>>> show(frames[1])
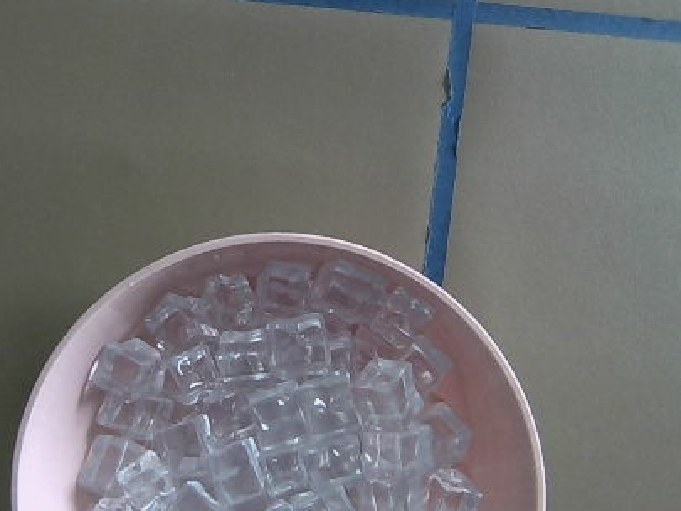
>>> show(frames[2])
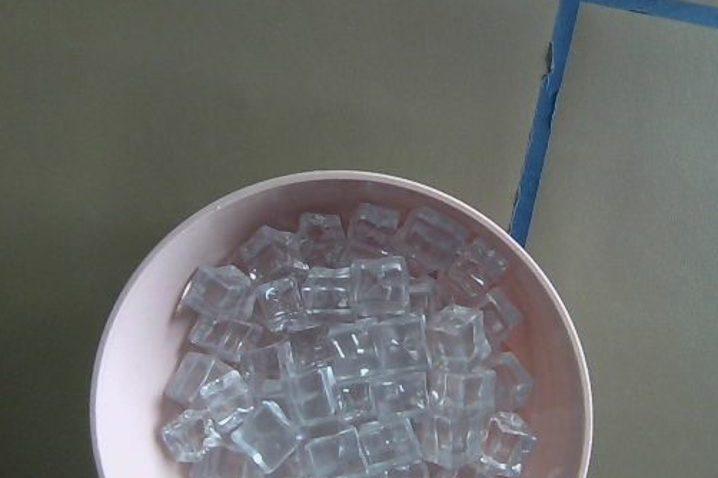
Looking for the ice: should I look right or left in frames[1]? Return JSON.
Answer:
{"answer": "left"}
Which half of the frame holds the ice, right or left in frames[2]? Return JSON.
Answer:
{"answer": "right"}
